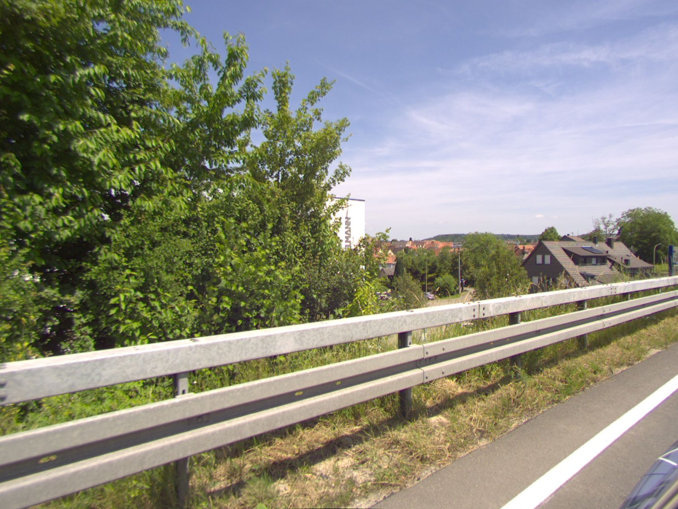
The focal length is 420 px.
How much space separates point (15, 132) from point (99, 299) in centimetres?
218

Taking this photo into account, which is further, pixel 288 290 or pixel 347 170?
pixel 347 170

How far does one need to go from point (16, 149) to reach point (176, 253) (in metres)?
2.17

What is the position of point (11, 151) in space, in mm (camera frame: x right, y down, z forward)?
(-3947, -1196, 5009)

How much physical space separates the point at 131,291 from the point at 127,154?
1752 mm

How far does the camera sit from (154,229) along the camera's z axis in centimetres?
603

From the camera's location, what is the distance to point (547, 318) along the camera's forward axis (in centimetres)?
616

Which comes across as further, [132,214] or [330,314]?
[330,314]

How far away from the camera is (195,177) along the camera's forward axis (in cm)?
665

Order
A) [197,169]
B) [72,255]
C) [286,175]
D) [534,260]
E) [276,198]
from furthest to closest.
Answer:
[534,260] → [286,175] → [276,198] → [197,169] → [72,255]

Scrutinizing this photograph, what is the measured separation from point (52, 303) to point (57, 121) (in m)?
2.06

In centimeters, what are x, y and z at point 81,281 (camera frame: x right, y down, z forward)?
(-334, 34, 540)

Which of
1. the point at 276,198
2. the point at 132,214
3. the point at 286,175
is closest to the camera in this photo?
the point at 132,214

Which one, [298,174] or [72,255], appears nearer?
[72,255]

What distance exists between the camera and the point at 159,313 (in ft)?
17.6

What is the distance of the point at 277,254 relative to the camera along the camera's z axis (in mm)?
7223

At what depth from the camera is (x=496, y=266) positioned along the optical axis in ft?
108

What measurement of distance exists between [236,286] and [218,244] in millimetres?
657

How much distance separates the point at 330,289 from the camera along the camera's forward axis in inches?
309

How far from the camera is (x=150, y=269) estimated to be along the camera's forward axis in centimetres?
553

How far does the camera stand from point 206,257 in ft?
20.5

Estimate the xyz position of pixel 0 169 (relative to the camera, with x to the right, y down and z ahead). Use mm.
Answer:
(-3996, -969, 4896)

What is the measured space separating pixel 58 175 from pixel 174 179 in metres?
1.84
